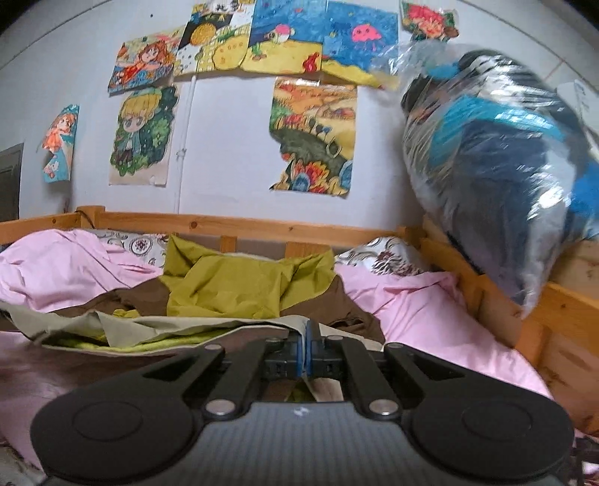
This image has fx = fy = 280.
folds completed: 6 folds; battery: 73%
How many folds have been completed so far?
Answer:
6 folds have been completed.
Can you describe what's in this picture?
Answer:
A black gripper holds up part of a greyish cloth over a wooden-framed bed with pink, brown and olive fabric, with colourful drawings on the wall behind and a stuffed clear plastic bag on the right.
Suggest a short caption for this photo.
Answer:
Gripper over a cluttered bed
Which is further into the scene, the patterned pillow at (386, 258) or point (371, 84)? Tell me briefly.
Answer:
Farther: point (371, 84)
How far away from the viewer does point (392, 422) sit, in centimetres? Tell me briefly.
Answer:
Maybe 5.0 cm.
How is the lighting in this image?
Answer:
Bright and fairly even
